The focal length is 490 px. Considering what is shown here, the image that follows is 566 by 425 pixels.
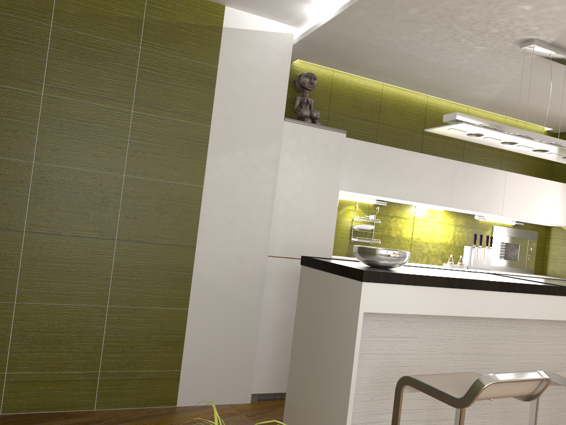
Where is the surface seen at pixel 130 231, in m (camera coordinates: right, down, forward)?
(-0.98, 0.12, 3.16)

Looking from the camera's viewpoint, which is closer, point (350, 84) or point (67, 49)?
point (67, 49)

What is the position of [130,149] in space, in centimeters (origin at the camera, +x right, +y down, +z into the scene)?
(-98, -41, 314)

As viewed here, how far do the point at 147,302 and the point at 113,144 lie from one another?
1043 millimetres

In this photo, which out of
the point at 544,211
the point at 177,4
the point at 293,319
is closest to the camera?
the point at 177,4

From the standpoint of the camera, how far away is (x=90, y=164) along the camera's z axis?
305 cm

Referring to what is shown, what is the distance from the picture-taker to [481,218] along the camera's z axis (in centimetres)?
489

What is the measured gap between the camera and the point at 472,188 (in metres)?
4.52

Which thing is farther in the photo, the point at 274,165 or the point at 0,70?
the point at 274,165

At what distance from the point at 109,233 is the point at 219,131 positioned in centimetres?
100

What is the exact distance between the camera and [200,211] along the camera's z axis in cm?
334

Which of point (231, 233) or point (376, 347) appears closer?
point (376, 347)

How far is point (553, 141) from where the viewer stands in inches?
126

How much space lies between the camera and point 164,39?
3.21 m

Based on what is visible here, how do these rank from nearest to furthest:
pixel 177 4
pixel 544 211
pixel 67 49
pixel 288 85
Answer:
1. pixel 67 49
2. pixel 177 4
3. pixel 288 85
4. pixel 544 211

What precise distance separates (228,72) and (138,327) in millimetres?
1816

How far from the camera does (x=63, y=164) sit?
299 centimetres

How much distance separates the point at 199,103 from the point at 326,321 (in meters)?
1.71

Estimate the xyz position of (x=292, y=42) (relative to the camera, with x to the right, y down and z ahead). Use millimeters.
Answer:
(71, -1246, 3594)

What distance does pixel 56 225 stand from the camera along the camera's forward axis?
2978 mm

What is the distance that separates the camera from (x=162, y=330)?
10.7 ft

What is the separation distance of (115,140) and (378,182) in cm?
211

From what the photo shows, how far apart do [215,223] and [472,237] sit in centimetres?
288
